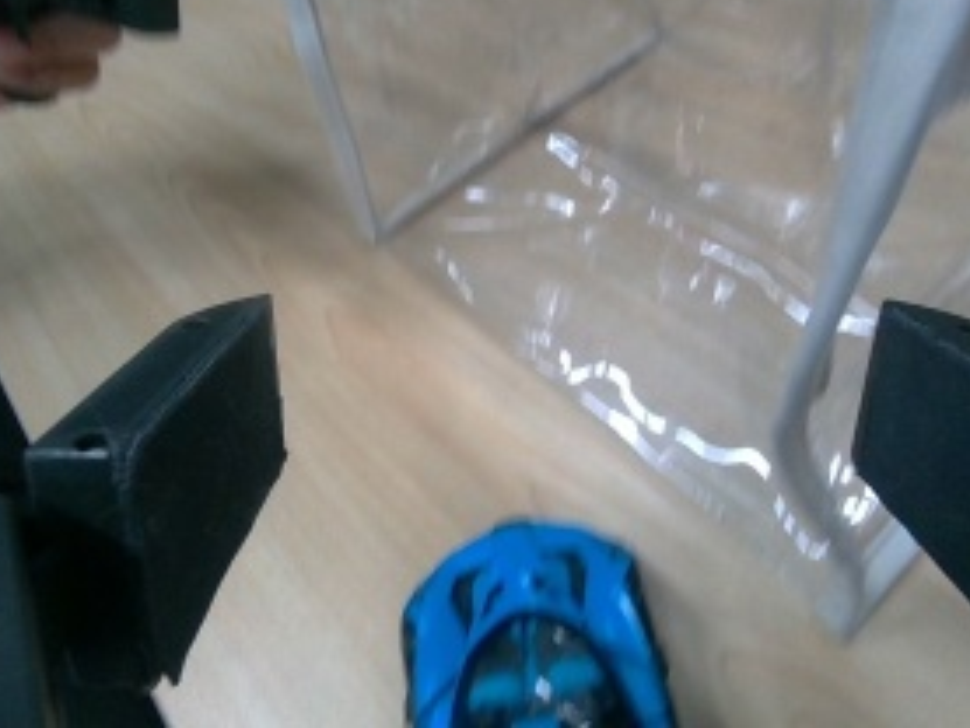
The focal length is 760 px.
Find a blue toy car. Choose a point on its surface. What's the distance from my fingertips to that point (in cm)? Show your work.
Where the fingertips would meet: at (552, 351), depth ≈ 11.2 cm
Blue toy car: at (527, 631), depth ≈ 19.4 cm
Forward = object depth - fingertip depth = 19.4 - 11.2 = 8.2 cm
Right of the fingertips ≈ 0.0 cm
Down from the fingertips ≈ 7.7 cm
Straight-line distance = √(forward² + right² + down²) = √(8.2² + 0.0² + 7.7²) = 11.2 cm
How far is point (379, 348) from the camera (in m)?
0.310
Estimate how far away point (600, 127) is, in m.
0.378
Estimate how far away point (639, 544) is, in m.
0.232
